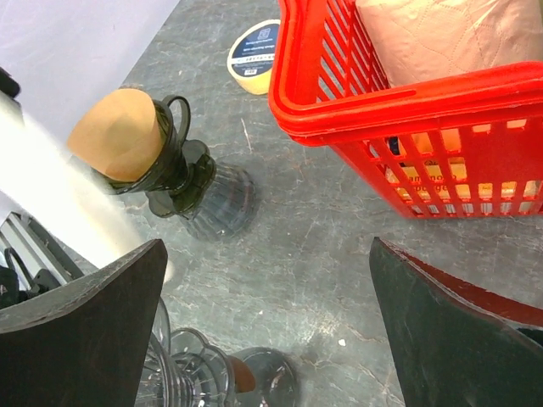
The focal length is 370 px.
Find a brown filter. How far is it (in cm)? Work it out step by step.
Location: (114, 139)
Endpoints: (95, 169), (150, 97)
Apparent span = √((150 - 95)² + (169 - 97)²) = 91 px
Actual span ≈ 8.0 cm
Depth = focal length · actual span / apparent span = 370 · 8.0 / 91 = 32.5 cm
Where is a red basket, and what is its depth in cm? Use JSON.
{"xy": [514, 131], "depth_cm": 18.5}
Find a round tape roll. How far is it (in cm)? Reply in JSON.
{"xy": [251, 54], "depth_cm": 53.0}
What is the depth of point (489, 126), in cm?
18.4
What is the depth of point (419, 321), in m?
0.10
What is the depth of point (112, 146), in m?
0.33
